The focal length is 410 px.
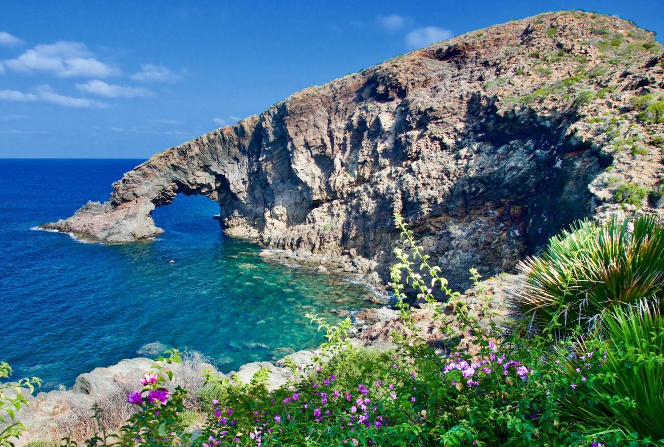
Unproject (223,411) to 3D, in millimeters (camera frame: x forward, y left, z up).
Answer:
(5410, 1435, -2493)

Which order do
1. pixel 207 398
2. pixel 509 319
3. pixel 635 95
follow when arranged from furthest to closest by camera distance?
pixel 635 95
pixel 207 398
pixel 509 319

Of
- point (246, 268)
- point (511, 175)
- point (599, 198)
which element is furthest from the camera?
point (246, 268)

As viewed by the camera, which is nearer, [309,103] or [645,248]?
[645,248]

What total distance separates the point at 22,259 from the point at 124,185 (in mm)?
15836

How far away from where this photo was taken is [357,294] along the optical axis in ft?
98.9

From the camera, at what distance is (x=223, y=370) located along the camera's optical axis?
1978 cm

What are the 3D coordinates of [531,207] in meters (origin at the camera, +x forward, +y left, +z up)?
(25.77, -12.57, 0.98)

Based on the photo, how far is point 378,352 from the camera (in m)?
12.3

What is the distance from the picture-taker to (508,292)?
8531 mm

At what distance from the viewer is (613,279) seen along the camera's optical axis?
20.9 ft

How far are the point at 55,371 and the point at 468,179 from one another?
27.9m

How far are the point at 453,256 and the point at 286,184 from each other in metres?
25.1

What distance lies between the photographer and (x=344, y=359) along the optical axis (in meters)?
9.20

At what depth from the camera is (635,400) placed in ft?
12.7

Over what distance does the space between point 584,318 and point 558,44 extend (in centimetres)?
3536

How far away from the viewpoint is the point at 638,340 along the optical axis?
4.20 meters

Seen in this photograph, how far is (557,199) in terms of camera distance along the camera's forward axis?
2312 centimetres

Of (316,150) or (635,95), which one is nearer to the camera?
(635,95)

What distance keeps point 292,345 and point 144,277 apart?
18.5 m

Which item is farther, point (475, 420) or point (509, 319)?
point (509, 319)

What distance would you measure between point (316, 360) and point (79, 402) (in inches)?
433

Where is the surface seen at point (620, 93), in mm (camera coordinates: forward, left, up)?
(23453, -16571, 7452)
